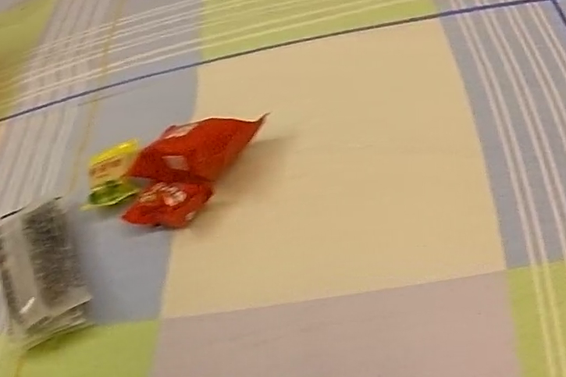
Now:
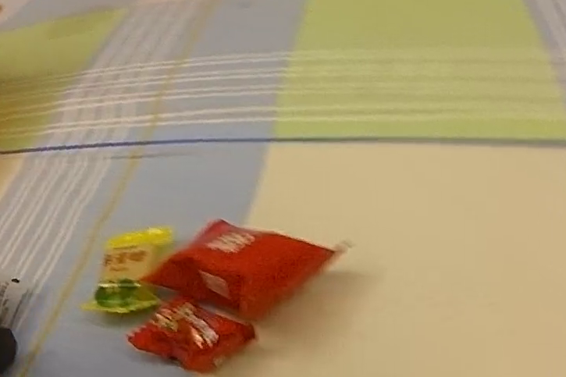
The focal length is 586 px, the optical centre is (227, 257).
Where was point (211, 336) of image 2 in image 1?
[181, 196]
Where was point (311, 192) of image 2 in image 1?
[236, 92]
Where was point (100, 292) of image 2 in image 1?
[92, 195]
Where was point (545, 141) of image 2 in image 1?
[412, 18]
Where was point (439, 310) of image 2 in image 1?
[344, 148]
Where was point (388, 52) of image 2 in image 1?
out of view
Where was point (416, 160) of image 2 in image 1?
[313, 52]
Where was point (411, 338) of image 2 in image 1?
[327, 171]
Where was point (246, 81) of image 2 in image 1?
[172, 25]
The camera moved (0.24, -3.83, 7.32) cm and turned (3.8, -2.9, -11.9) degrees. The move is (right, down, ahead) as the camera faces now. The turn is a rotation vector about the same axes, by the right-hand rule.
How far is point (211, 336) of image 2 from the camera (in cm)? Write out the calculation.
Same point in image 1: (181, 196)
Lens distortion: small
Corrected for the turn = (181, 196) rotated by (-3.8, 2.9, 11.9) degrees = (220, 230)
Shift in y = 230 − 336 = -106 px
Pixels from centre = 230 − 257 = -27 px
Depth = (focal length × move down − pixels from centre × move ahead) / shift = (586 × (-3.83) − (-27) × 7.32) / (-106) = (-2244.38 − (-197.64)) / (-106) = -2046.74 / (-106) = 19.3 cm
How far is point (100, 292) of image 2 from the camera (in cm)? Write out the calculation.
Same point in image 1: (92, 195)
Lens distortion: small
Corrected for the turn = (92, 195) rotated by (-3.8, 2.9, 11.9) degrees = (135, 211)
Shift in y = 211 − 292 = -81 px
Pixels from centre = 211 − 257 = -46 px
Depth = (focal length × move down − pixels from centre × move ahead) / shift = (586 × (-3.83) − (-46) × 7.32) / (-81) = (-2244.38 − (-336.72)) / (-81) = -1907.66 / (-81) = 23.6 cm
